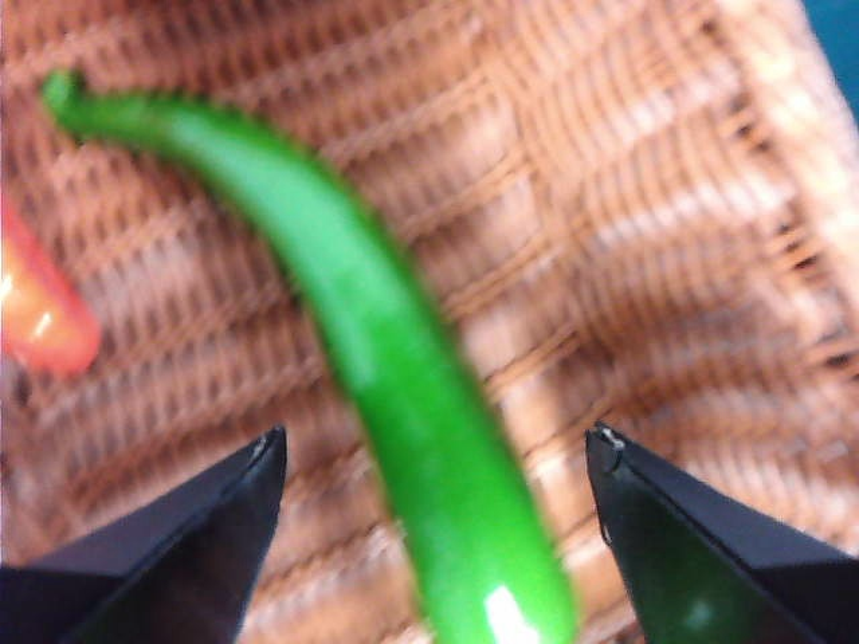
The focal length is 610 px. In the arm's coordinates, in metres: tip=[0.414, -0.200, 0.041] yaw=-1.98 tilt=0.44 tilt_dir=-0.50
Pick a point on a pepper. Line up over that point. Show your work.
Pepper: at (389, 361)
Where the gripper would land: (439, 445)
Offset right in the image ≈ -0.010 m
Offset up in the image ≈ 0.018 m
Image right, in the arm's axes = (cos(yaw), sin(yaw)) = (cos(-1.98), sin(-1.98)) = (-0.398, -0.917)
Image up, in the arm's axes = (-sin(yaw), cos(yaw)) = (0.917, -0.398)
Move = offset right × image right + offset up × image up = -0.010 × (-0.398, -0.917) + 0.018 × (0.917, -0.398) = (0.020, 0.002) m
New position = tip + move = (0.414, -0.200) + (0.020, 0.002) = (0.434, -0.198) m
Length of the move = √(0.020² + 0.002²) = 0.02010 m
Lined up before moving (within 0.02 m)? 0.02010 ≥ 0.02, so no
